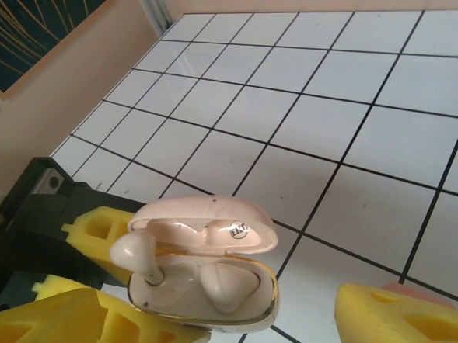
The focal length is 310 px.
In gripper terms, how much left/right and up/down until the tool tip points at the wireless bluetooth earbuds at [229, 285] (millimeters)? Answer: 4 millimetres right; 1 millimetre up.
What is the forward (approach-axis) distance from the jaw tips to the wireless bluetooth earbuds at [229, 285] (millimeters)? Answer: ~5 millimetres.
